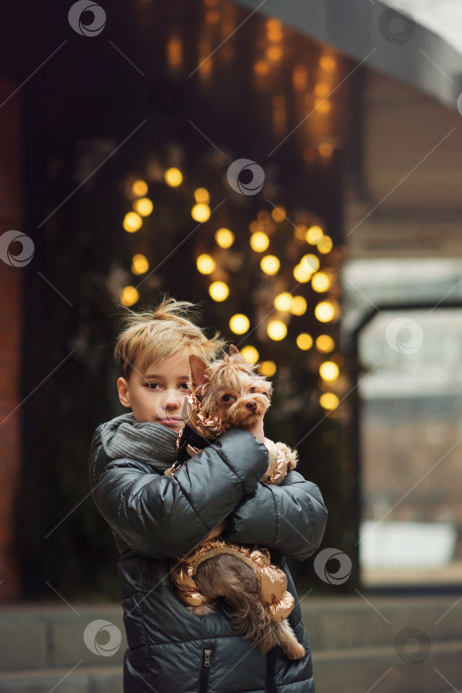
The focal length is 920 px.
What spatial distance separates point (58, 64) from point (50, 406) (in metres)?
2.38

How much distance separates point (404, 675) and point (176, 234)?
352 centimetres

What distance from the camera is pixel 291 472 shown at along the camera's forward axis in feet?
7.33

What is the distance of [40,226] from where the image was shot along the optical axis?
6.81m

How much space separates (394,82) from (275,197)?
174cm

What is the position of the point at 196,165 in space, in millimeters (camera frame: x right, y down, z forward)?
(-273, -1422, 7219)

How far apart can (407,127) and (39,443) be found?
11.7 ft

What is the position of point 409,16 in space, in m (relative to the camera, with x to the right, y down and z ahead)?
(1.15, -2.13, 5.93)

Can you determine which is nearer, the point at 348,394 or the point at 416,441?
the point at 348,394

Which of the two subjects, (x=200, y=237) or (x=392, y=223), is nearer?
(x=200, y=237)

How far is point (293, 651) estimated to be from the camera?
82.8 inches

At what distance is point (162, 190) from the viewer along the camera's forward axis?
7.07 meters

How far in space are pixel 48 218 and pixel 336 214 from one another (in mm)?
2464

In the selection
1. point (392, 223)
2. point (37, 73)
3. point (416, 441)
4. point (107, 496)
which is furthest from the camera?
point (416, 441)

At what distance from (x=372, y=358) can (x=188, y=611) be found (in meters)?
6.02

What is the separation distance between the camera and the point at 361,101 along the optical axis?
638cm

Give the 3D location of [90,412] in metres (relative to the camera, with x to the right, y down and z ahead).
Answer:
(-1.02, 0.48, 6.66)

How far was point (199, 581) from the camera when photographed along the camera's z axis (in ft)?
6.73

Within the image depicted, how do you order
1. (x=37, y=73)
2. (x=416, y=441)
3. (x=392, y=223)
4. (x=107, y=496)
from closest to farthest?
1. (x=107, y=496)
2. (x=37, y=73)
3. (x=392, y=223)
4. (x=416, y=441)

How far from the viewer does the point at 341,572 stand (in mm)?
7262

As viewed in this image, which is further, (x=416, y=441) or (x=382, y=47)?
(x=416, y=441)

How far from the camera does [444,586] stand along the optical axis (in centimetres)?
855

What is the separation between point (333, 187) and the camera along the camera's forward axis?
7.80 metres
